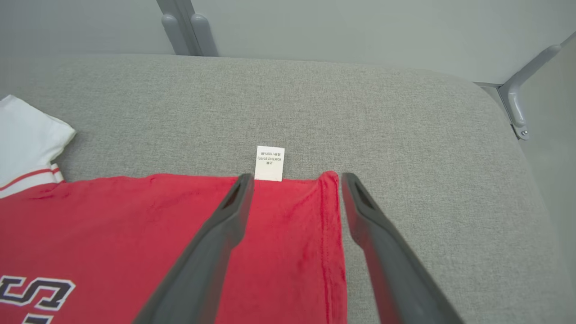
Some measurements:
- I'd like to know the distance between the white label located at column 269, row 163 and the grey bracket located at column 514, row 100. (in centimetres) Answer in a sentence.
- A string stretched from the white label located at column 269, row 163 to the grey bracket located at column 514, row 100 would measure 88.7 centimetres.
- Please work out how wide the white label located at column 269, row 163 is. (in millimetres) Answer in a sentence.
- The width across the white label located at column 269, row 163 works out to 26 millimetres.
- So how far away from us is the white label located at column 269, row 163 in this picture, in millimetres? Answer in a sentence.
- The depth of the white label located at column 269, row 163 is 211 millimetres.
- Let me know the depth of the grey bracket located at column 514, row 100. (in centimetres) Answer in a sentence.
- The grey bracket located at column 514, row 100 sits 67.1 centimetres from the camera.
